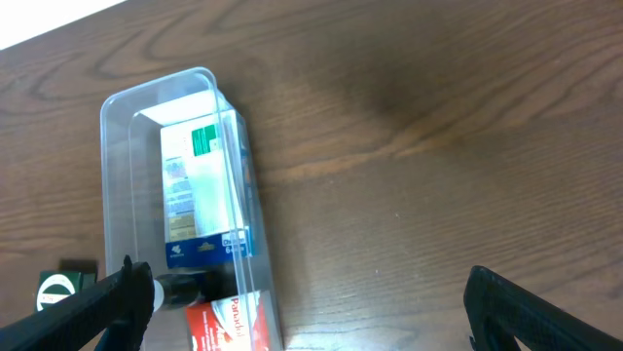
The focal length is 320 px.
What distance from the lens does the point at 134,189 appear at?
34.6 cm

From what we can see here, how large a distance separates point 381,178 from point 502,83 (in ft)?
0.55

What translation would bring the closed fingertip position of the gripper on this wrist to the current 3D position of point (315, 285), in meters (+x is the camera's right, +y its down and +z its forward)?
(0.008, 0.086, 0.249)

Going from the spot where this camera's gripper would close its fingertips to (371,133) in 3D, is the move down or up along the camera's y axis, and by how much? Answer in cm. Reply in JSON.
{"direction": "up", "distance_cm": 8.2}

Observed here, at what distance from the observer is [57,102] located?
18.72 inches

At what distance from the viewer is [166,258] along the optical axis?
348 millimetres

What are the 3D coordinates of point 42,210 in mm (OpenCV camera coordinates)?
(-378, 51, 444)

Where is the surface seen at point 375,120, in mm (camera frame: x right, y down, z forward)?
(77, -62, 364)

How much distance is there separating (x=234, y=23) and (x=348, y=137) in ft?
0.76

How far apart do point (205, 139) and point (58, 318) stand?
0.30 m

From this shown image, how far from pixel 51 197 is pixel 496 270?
1.876ft

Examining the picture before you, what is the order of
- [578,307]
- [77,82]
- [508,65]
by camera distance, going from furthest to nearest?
[77,82] > [508,65] > [578,307]

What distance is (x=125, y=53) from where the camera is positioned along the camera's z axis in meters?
0.46

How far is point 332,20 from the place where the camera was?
400mm

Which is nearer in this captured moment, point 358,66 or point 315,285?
point 315,285

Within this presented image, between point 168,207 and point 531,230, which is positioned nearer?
point 531,230

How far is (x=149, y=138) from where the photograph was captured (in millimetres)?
382

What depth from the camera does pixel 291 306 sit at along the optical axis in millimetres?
345

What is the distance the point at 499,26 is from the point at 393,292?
0.32 m

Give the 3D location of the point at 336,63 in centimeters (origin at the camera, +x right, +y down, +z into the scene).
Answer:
(3.4, -13.5, 38.7)

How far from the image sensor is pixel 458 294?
0.31 metres

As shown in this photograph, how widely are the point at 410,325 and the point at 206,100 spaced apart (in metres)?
0.32

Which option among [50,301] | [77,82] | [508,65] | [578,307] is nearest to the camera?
[578,307]

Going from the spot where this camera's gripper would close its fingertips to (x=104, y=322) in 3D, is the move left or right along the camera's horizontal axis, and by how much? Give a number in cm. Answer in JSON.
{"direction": "left", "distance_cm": 4.8}

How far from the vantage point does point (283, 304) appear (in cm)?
34.7

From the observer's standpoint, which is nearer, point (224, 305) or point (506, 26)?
point (224, 305)

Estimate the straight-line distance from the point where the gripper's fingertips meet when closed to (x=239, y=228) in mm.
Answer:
236
